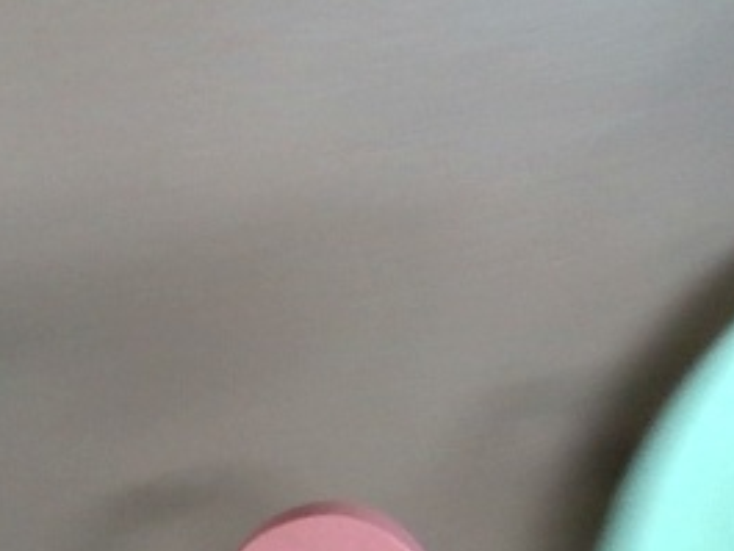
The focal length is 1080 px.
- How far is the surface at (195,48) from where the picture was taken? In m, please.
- 0.204m
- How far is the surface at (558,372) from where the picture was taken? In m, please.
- 0.215m
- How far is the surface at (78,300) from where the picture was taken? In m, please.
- 0.207m
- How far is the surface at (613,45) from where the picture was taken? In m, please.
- 0.209m
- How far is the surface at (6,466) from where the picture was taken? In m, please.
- 0.210m
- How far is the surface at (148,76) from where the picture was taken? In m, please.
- 0.204m
